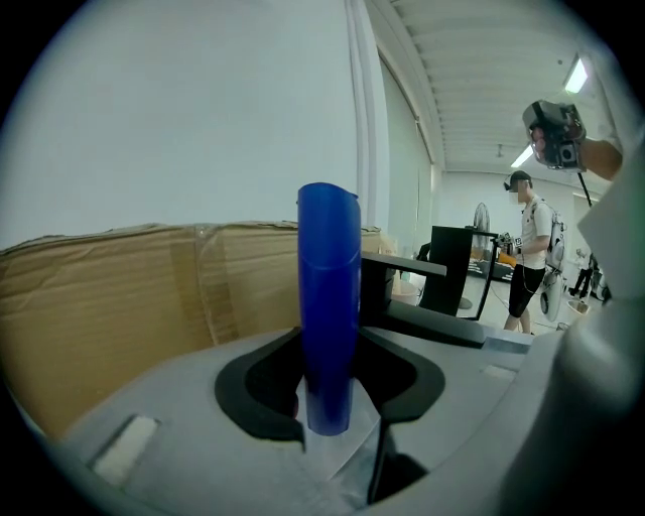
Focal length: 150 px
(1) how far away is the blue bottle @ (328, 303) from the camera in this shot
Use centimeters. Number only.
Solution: 7.8
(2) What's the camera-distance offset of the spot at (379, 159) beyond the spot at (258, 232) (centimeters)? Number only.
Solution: 18.0
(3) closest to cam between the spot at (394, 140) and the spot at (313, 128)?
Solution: spot at (313, 128)
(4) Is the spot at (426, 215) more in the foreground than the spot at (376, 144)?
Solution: No.
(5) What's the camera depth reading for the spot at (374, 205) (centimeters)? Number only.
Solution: 32.4
